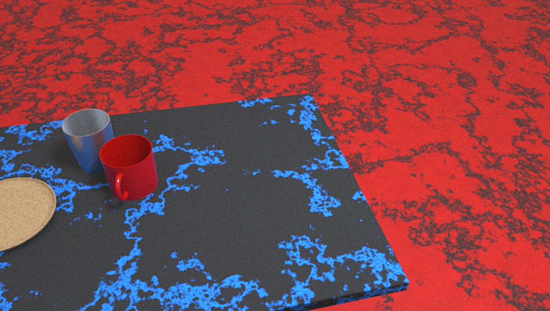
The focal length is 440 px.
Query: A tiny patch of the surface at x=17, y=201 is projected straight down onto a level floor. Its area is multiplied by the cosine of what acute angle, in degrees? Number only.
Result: 0
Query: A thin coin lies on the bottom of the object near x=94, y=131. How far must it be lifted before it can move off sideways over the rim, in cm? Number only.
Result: 11
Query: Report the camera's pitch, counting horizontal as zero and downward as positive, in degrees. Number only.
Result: 42
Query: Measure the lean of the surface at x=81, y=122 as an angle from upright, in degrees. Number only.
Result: 3
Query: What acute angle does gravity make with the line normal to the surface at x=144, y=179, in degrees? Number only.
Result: 89
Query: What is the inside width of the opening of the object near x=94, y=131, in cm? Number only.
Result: 9
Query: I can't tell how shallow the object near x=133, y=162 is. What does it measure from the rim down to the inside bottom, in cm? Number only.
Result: 9
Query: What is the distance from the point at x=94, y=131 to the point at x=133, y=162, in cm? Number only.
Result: 12
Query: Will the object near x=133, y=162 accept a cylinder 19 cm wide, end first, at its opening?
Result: No.
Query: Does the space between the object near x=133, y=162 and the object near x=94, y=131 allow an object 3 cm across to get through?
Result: No.
